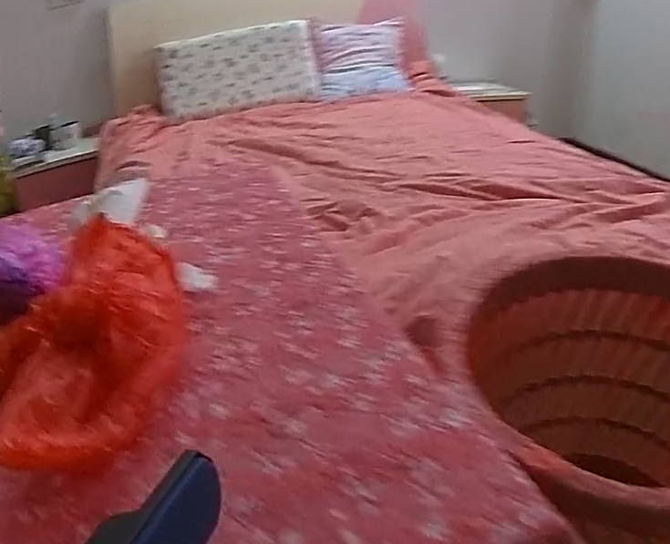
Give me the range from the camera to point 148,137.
198.5 cm or so.

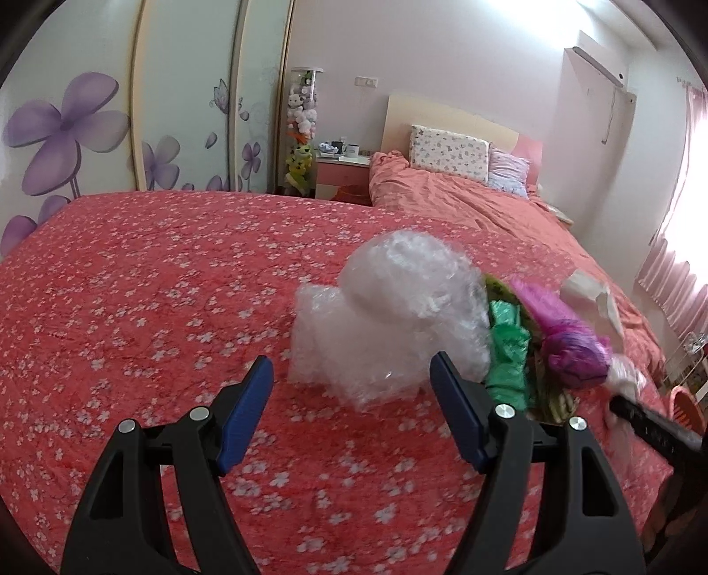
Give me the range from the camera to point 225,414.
7.1 cm or so.

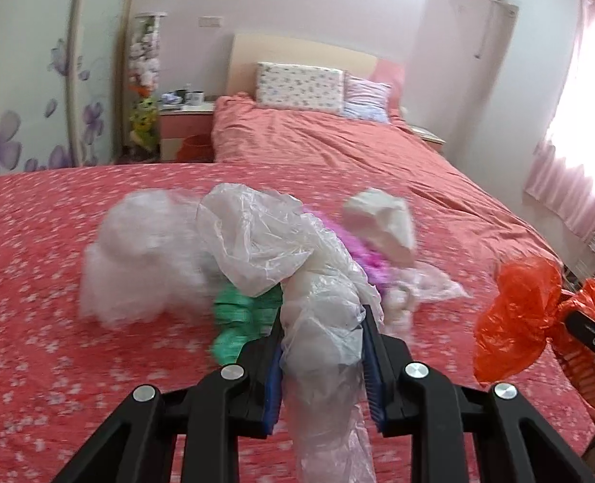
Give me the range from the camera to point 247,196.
12.5 cm or so.

